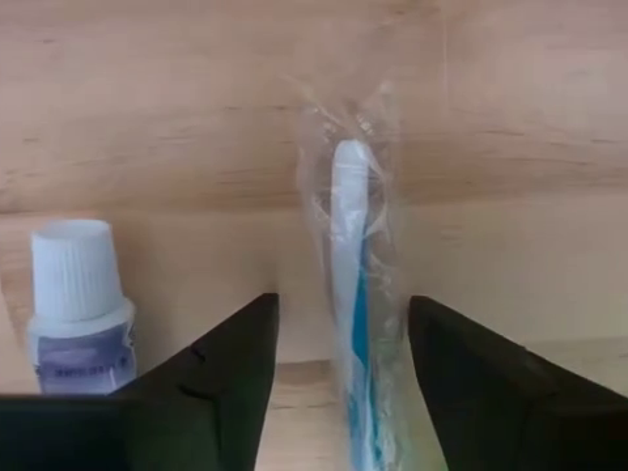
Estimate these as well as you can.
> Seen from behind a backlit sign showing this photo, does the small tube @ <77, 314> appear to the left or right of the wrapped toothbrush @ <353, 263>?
Right.
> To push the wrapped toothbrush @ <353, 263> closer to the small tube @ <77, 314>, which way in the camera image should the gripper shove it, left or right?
Left.
